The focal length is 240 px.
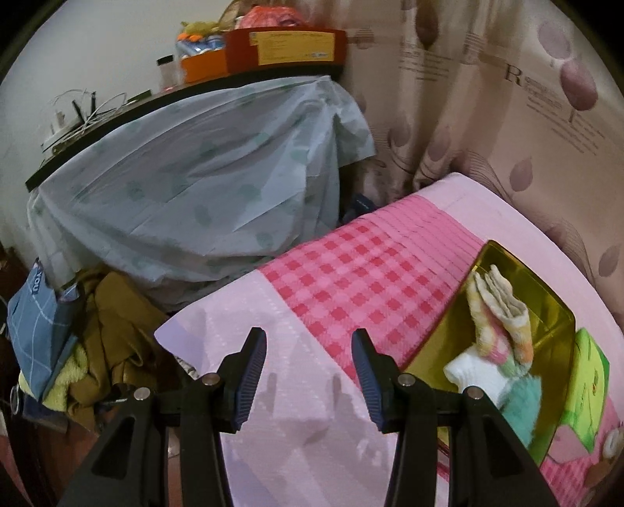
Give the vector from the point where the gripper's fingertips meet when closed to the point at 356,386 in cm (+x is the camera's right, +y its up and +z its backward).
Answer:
(4.1, -6.5, -5.0)

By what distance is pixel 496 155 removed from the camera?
1.188ft

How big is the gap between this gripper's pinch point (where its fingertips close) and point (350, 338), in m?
0.093

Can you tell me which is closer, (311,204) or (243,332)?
(243,332)

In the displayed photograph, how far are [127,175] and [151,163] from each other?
64mm

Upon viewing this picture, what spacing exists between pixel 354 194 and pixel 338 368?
73.6 cm

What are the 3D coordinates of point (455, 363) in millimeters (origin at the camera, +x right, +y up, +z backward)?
(122, -79, -158)

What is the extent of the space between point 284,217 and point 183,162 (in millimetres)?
324

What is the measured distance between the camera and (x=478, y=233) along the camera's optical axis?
1.020 ft

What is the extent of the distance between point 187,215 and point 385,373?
0.621 m

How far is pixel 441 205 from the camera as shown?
1.158 feet

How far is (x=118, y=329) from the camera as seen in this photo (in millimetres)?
402

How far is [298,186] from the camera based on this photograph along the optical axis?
2.087 feet

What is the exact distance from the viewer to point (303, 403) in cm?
17.2

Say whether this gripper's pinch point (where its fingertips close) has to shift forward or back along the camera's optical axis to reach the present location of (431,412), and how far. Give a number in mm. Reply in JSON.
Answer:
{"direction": "back", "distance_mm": 74}

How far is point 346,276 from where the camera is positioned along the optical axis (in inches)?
10.06

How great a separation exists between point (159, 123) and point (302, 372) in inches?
21.69

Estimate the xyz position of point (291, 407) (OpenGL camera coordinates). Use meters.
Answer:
(-0.013, -0.113, -0.170)

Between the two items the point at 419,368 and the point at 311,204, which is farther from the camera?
the point at 311,204

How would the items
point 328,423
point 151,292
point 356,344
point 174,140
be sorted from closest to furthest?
point 356,344 → point 328,423 → point 174,140 → point 151,292

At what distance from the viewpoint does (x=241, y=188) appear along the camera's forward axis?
61.6 centimetres

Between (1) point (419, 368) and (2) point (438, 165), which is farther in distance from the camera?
(2) point (438, 165)

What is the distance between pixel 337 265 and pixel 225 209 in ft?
1.524

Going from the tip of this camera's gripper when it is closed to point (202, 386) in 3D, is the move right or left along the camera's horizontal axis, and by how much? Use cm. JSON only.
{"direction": "left", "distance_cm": 3.6}

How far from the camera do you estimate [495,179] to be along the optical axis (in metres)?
0.394

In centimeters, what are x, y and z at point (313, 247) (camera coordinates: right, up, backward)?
(0.7, 2.3, -28.3)

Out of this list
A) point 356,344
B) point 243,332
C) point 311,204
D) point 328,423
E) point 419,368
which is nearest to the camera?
point 356,344
